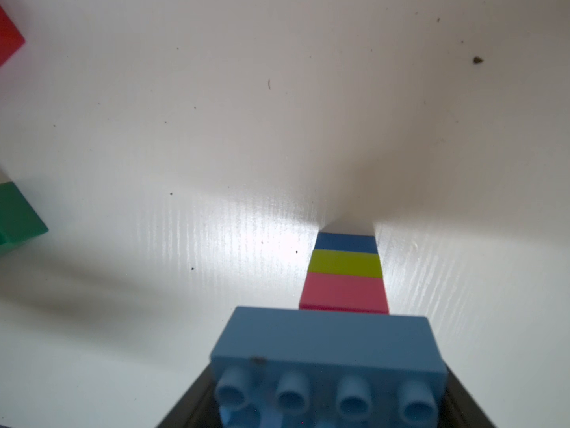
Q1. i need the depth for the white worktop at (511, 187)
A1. 0.117 m

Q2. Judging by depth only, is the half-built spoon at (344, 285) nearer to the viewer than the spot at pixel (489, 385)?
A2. yes

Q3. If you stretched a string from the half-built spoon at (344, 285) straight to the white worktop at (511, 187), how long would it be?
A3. 0.097 m

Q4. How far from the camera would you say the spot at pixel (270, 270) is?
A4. 0.158 m

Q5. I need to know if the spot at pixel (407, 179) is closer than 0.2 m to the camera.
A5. yes

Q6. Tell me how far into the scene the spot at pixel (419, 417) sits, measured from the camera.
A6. 0.065 m

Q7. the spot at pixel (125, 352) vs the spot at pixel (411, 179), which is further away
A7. the spot at pixel (125, 352)

